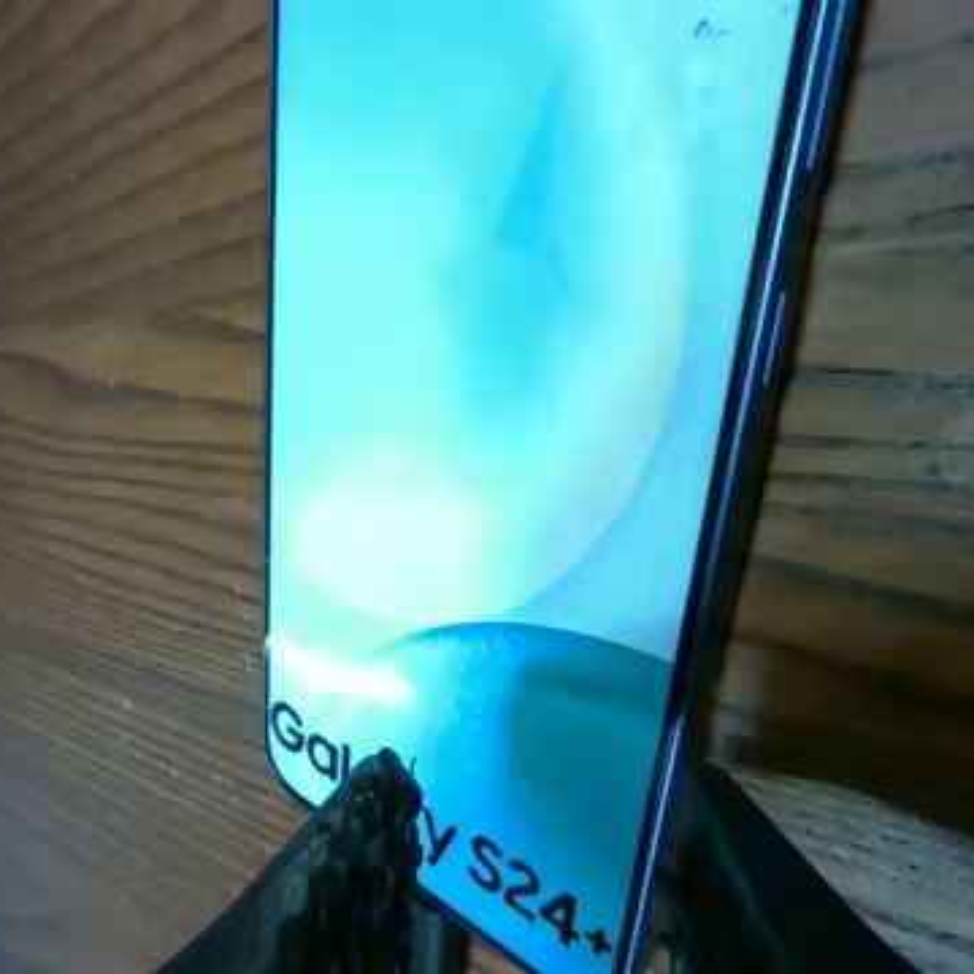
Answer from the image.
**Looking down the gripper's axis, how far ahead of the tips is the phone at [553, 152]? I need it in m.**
0.028 metres

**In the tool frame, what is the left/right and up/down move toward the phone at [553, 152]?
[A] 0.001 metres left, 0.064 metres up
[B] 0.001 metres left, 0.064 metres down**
[A]

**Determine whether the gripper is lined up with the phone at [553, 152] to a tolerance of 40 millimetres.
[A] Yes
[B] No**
[B]

